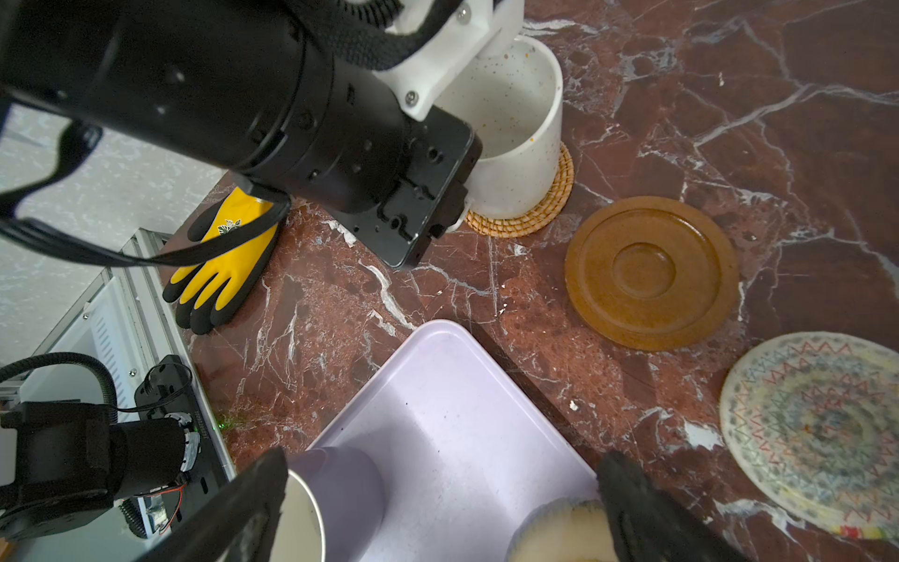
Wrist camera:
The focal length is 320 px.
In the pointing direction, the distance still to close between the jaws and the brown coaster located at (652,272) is 151 mm.
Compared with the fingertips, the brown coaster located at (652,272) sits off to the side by 156 mm to the right.
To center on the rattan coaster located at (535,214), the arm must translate right.
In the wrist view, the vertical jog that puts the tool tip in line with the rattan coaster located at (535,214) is 16 mm up.
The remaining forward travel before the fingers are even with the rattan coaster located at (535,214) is 207 mm.
